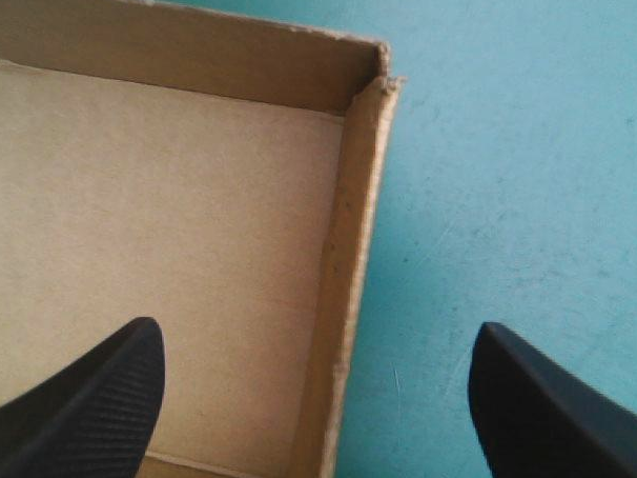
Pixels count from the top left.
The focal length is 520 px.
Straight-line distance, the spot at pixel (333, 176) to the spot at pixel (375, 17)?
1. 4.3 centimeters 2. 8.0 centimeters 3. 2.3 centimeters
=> 2.
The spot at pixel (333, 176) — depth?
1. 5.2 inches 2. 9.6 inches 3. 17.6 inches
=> 2.
